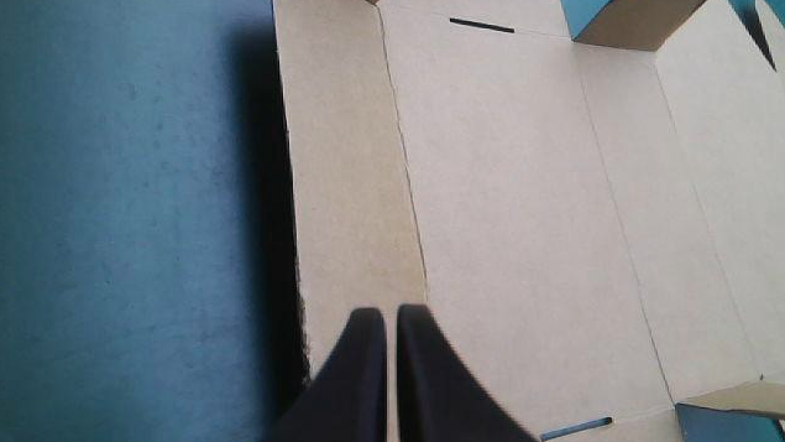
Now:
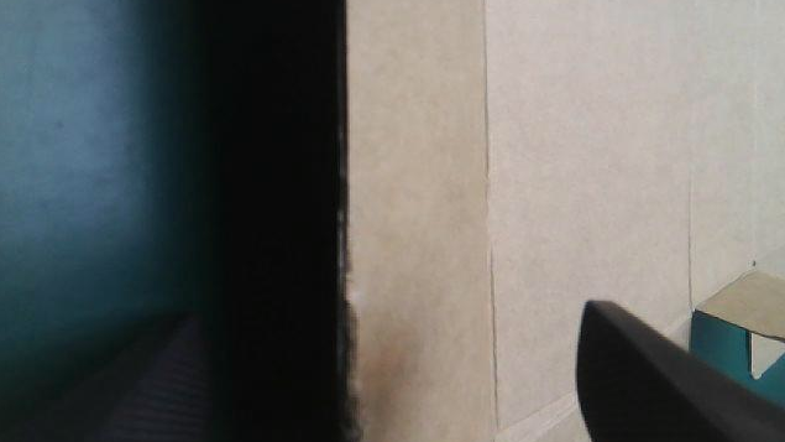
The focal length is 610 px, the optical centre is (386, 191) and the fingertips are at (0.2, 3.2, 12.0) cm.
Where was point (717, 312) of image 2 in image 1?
[706, 403]
